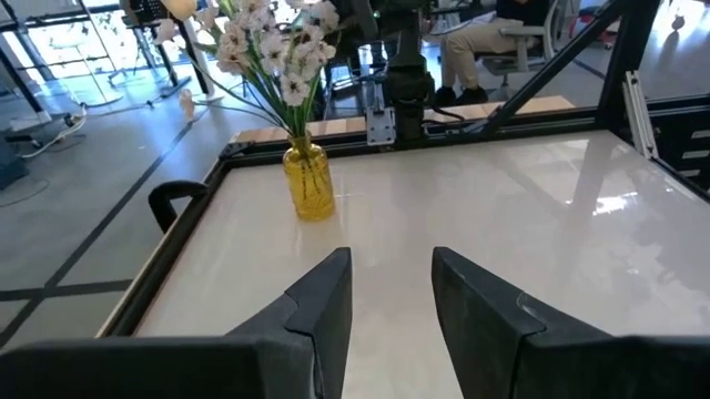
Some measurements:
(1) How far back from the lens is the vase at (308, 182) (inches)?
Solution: Maybe 20.1 inches.
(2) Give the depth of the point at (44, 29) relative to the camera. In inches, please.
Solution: The depth is 150.3 inches.
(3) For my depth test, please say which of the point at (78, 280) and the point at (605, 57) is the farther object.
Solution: Farther: the point at (605, 57)
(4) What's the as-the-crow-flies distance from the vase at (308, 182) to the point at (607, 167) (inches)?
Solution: About 18.5 inches, straight-line.
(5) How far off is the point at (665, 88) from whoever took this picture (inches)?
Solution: Roughly 104.1 inches.
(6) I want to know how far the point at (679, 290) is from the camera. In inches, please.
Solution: It's roughly 14.7 inches from the lens.
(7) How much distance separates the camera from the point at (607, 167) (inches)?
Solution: Roughly 22.3 inches.
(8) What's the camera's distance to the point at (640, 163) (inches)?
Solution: The camera is 22.2 inches from the point at (640, 163).
